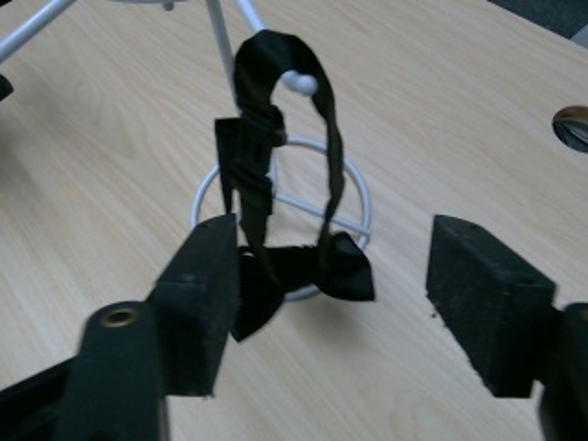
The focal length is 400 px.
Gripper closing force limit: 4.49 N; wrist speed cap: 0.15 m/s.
- Camera distance of the point at (305, 274) in meters? Roughly is fine. Reply in plain English.
- Looking through the camera, the point at (305, 274) is about 0.23 meters away.
- Report the depth value at the point at (559, 32). Give it in meters. Roughly is fine. Reply in plain English.
- Looking through the camera, the point at (559, 32) is about 1.21 meters away.
- Say how far the point at (105, 294) is from the point at (305, 274). Give it in meters. Roughly is fine. Reply in plain English.
- The actual distance between the point at (105, 294) and the point at (305, 274) is close to 0.16 meters.
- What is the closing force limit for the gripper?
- 4.49 N
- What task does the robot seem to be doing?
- Probably grasping or hanging the black fabric item
- In terms of depth, which comes first from the camera: the point at (204, 346) or the point at (401, 342)? Reply in plain English.
- Out of the point at (204, 346) and the point at (401, 342), closest to the camera is the point at (204, 346).
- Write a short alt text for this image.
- A gripper faces a black fabric item looped over the arm of a white wire stand.
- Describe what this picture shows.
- Two dark gripper fingers reach toward a black strap-like fabric item hanging from a white metal stand on a light wood-grain surface.
